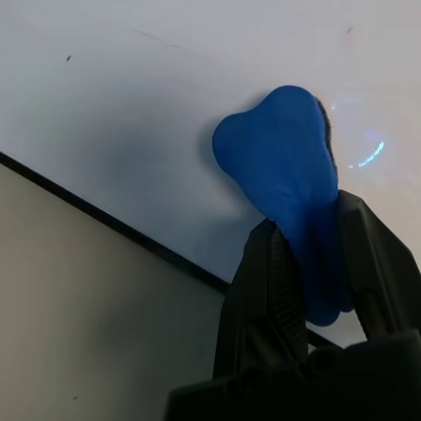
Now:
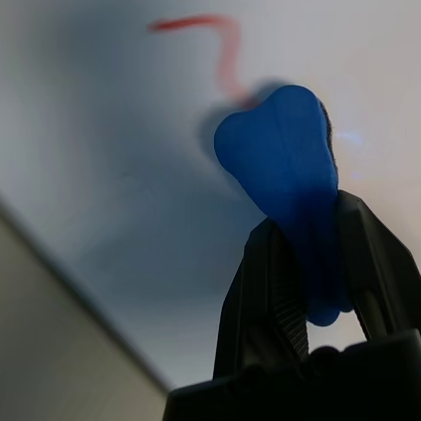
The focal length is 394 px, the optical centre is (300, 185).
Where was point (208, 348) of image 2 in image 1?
hidden
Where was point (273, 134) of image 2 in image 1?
moved
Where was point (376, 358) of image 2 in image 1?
on the gripper
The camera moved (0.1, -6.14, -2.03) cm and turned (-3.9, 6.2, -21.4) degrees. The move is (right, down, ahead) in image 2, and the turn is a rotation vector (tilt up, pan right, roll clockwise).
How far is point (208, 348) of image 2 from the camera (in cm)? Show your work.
Same point in image 1: hidden, so can't triangulate
Estimated depth ≈ 17.2 cm
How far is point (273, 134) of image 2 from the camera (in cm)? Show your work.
Same point in image 1: it moved, so can't triangulate
Estimated depth ≈ 11.8 cm
